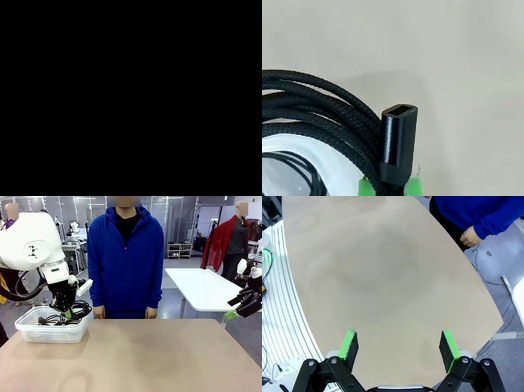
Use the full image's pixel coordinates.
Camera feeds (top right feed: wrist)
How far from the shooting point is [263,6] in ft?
1.219

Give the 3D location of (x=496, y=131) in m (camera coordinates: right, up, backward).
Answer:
(0.119, -0.038, -0.384)

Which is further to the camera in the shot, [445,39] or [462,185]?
[462,185]

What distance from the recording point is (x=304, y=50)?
1.259 feet

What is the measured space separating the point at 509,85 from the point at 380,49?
0.478ft

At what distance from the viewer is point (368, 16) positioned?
0.360 metres

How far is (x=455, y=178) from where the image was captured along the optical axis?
413 mm

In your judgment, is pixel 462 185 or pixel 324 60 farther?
pixel 462 185

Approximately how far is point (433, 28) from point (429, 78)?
0.055m

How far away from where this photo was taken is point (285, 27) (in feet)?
1.238

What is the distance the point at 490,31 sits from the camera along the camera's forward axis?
0.347m

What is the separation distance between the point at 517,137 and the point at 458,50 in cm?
12.4

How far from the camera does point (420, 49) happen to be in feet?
1.196

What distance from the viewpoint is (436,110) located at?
38.6cm

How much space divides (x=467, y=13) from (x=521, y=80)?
0.094 m

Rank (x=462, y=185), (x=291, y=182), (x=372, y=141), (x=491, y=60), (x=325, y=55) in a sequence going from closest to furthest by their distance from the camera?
(x=372, y=141), (x=491, y=60), (x=325, y=55), (x=462, y=185), (x=291, y=182)

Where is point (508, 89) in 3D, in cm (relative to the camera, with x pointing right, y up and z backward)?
(12.6, 1.0, -36.5)
